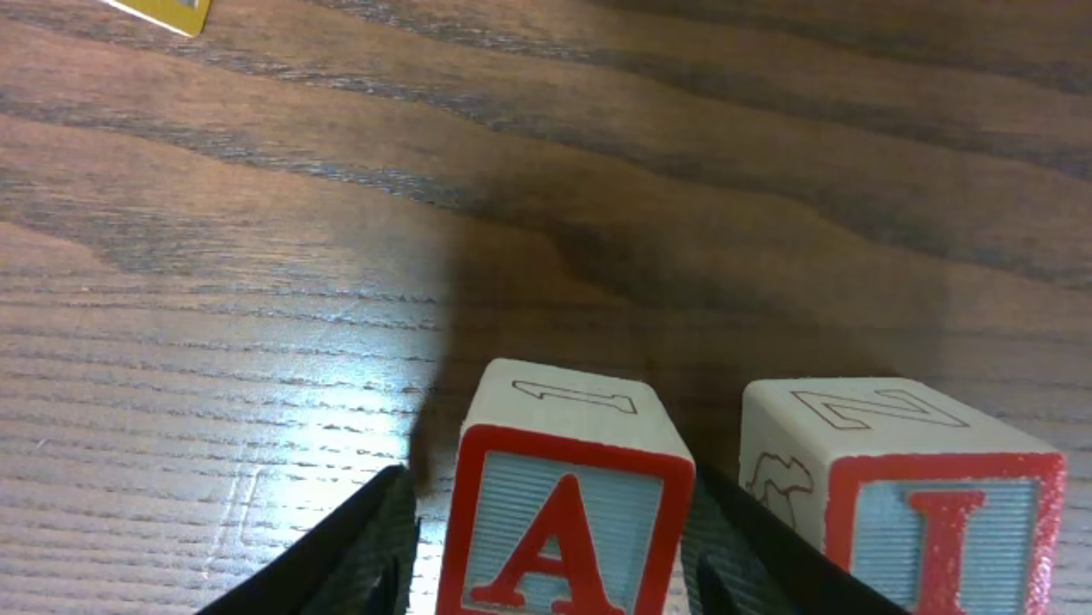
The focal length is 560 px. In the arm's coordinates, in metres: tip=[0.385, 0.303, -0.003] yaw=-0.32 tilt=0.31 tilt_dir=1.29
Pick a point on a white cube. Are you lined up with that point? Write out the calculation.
White cube: pixel (574, 467)
Where the gripper would land: (539, 508)
Offset right in the picture ≈ 0.005 m
Offset up in the picture ≈ 0.017 m
Picture right, in the arm's axes = (cos(yaw), sin(yaw)) = (cos(-0.32), sin(-0.32)) = (0.949, -0.315)
Picture up, in the arm's axes = (-sin(yaw), cos(yaw)) = (0.315, 0.949)
Move = offset right × picture right + offset up × picture up = 0.005 × (0.949, -0.315) + 0.017 × (0.315, 0.949) = (0.010, 0.015) m
Target = tip + move = (0.385, 0.303) + (0.010, 0.015) = (0.395, 0.318) m
Length of the move = √(0.010² + 0.015²) = 0.018 m
Lined up (within 0.02 m)? 0.018 < 0.02, so yes
